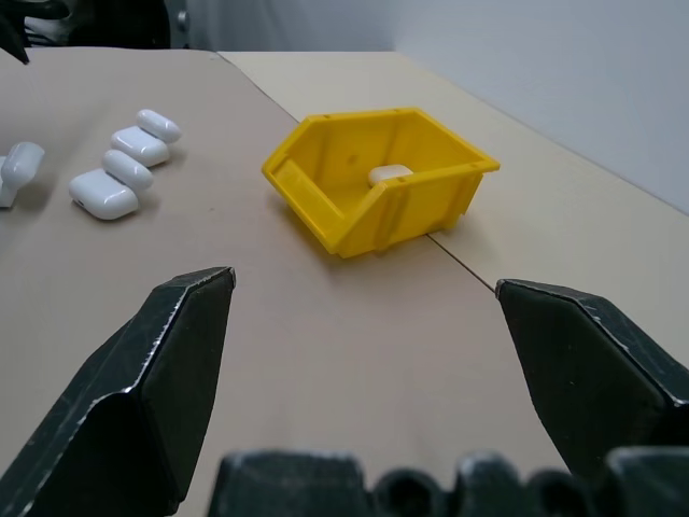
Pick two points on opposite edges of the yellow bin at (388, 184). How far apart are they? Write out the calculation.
Actual span: about 14.5 cm
Edge pixels: (316, 115), (437, 230)
Span in the image = sqrt((437 - 316)^2 + (230 - 115)^2) = 167 px
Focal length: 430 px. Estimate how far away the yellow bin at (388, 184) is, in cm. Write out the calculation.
Distance from the camera = focal length * actual span / span in the image = 430 * 14.5 / 167 = 37.3 cm
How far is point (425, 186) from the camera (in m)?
0.32
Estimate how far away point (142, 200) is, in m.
0.34
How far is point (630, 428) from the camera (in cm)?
6.1
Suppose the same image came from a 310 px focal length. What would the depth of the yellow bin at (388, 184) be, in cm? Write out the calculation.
Distance from the camera = focal length * actual span / span in the image = 310 * 14.5 / 167 = 26.9 cm
